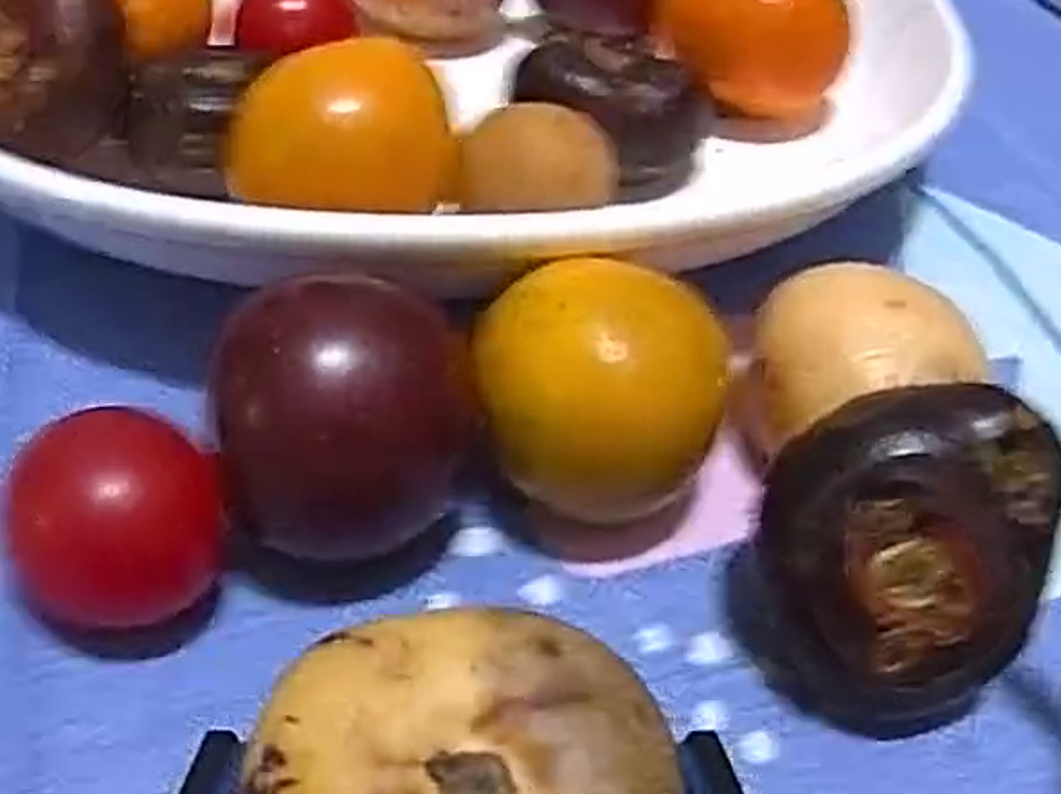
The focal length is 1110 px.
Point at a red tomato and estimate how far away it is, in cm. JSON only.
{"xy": [110, 515], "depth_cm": 13.6}
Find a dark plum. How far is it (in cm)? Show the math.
Pixel: (341, 413)
Endpoints: (314, 277), (376, 562)
Apparent size = sqrt((376 - 314)^2 + (562 - 277)^2) = 292 px
True size: about 3.9 cm
Depth = focal length * true size / apparent size = 1110 * 3.9 / 292 = 14.8 cm
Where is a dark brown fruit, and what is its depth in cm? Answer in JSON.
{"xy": [917, 551], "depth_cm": 13.0}
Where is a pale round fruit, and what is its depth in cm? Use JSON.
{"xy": [863, 350], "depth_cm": 15.4}
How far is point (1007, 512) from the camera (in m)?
0.128
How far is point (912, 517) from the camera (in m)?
0.130
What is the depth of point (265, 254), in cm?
15.8
